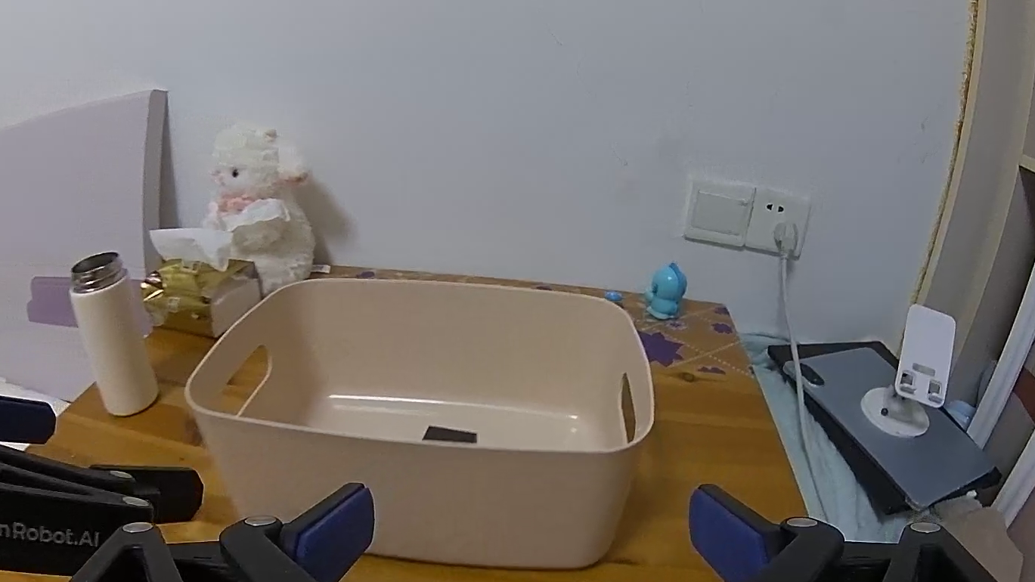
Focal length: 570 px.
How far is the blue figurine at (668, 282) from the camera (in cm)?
74.4
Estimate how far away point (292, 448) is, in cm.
29.8
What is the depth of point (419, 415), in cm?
50.6
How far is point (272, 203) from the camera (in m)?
0.652
